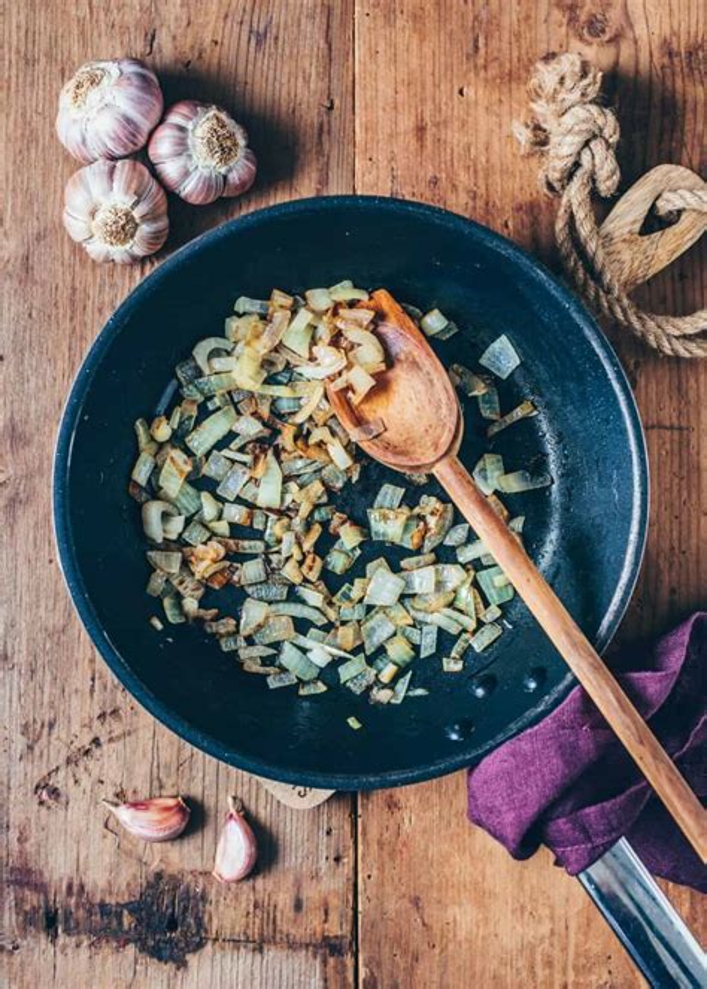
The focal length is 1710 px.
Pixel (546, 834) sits 78.3 centimeters from the camera.
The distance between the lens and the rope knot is 78.6 centimeters.
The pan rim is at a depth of 75.0 centimeters.
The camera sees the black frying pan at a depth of 82.6 centimeters.
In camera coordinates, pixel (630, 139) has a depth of 81.9 centimeters.
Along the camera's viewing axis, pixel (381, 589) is 81.2 centimeters out.
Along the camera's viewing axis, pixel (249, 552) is 81.6 centimeters out.
